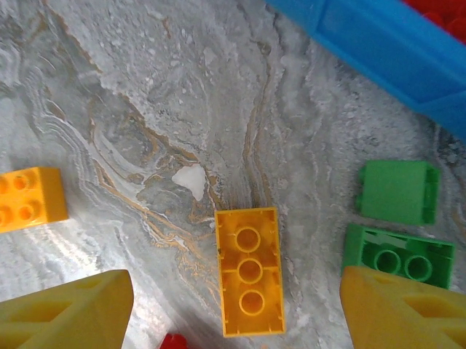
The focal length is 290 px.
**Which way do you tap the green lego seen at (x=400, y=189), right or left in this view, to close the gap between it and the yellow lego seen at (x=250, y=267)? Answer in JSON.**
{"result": "left"}

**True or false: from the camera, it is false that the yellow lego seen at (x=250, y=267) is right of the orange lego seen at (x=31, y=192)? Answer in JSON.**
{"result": "false"}

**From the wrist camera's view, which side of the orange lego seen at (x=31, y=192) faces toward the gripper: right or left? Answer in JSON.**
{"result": "right"}

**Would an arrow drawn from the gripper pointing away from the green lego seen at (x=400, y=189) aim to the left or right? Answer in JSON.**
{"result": "left"}

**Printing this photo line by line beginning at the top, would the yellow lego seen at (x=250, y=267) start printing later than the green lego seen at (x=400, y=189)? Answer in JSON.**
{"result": "yes"}

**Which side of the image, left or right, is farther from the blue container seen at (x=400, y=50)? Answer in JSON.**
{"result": "left"}

